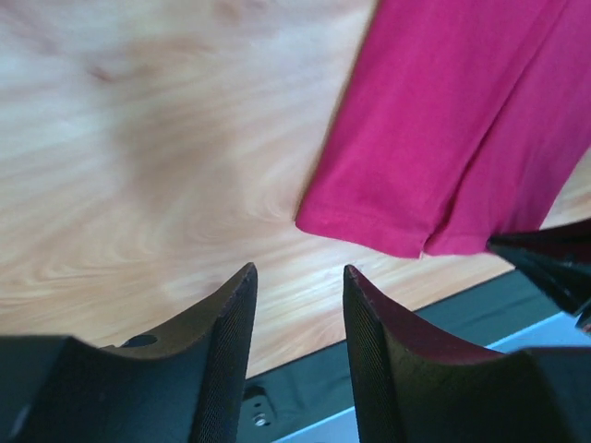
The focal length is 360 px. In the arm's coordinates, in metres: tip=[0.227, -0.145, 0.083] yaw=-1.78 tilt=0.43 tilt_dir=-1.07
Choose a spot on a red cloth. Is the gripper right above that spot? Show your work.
Red cloth: at (460, 133)
Where the gripper would land: (257, 190)
Offset right in the image: about 0.134 m
Offset up in the image: about 0.021 m
Image right, in the arm's axes = (cos(yaw), sin(yaw)) = (cos(-1.78), sin(-1.78)) = (-0.208, -0.978)
Image up, in the arm's axes = (-sin(yaw), cos(yaw)) = (0.978, -0.208)
Move = offset right * image right + offset up * image up = 0.134 * (-0.208, -0.978) + 0.021 * (0.978, -0.208) = (-0.007, -0.135) m
Goal = tip + move = (0.227, -0.145) + (-0.007, -0.135) = (0.220, -0.280) m
Distance to move = sqrt((-0.007)^2 + (-0.135)^2) = 0.135 m
Lined up (within 0.02 m)? 0.135 >= 0.02, so no
